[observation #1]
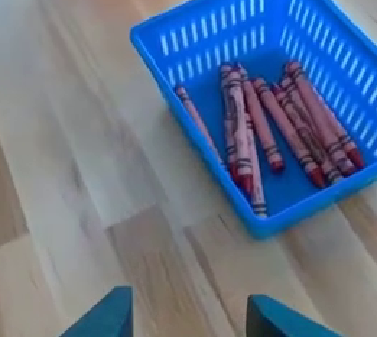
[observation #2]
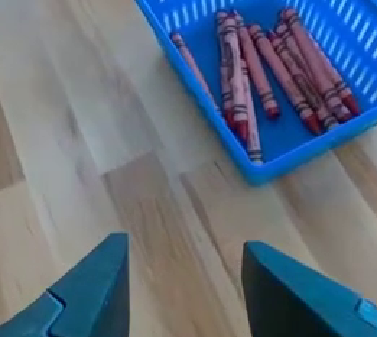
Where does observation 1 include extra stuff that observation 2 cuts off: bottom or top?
top
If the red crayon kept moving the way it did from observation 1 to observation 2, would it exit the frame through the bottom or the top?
the top
